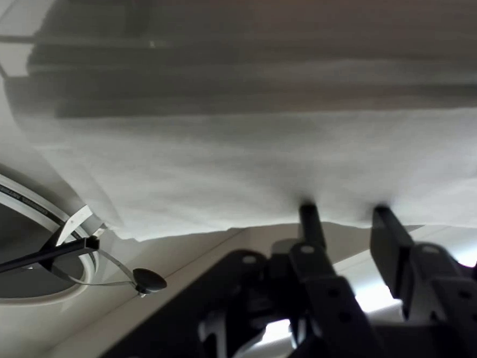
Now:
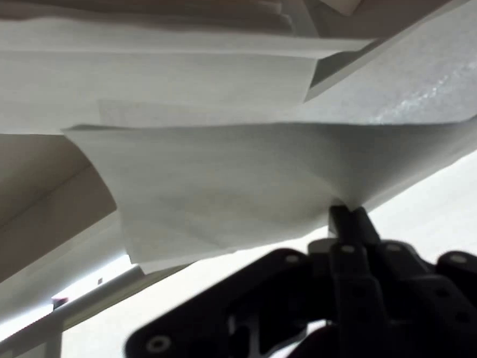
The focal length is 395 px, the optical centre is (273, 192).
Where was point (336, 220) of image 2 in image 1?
on the gripper
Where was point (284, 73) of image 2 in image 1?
out of view
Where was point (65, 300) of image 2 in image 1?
hidden
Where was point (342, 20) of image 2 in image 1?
out of view
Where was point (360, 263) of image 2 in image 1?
on the gripper
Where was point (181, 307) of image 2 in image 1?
on the gripper
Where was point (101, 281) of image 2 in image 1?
hidden
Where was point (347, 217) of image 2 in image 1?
on the gripper
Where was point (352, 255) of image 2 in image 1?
on the gripper
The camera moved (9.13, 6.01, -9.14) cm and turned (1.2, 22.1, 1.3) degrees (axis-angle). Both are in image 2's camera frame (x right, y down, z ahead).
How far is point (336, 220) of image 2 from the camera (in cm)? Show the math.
Same point in image 1: it moves with the camera, so can't triangulate
Depth by eye ≈ 15.3 cm
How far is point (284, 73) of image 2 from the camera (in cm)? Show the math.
Same point in image 1: out of view, so can't triangulate
Depth by eye ≈ 25.8 cm
